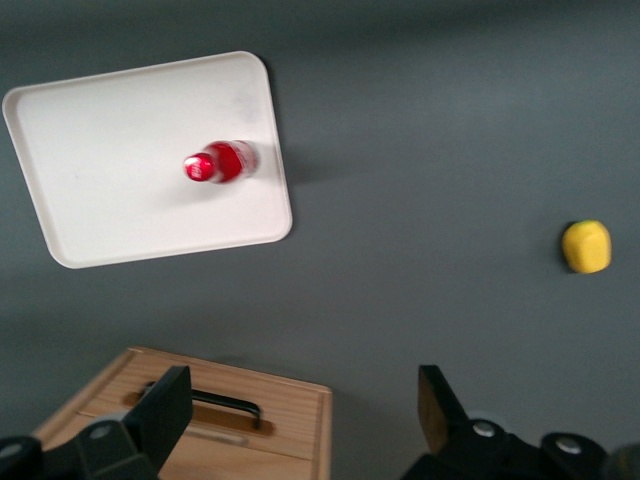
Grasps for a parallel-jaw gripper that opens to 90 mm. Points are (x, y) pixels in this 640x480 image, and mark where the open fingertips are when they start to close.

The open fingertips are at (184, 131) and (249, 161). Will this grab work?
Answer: No

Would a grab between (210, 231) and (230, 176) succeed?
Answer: No

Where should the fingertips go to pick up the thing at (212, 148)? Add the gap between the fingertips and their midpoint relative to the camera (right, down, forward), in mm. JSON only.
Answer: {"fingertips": [[209, 141], [221, 190]], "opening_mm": 51, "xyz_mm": [-115, -78, 405]}

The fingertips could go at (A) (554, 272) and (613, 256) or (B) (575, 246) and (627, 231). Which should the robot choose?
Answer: A

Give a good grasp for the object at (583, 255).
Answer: [[554, 267], [613, 243]]

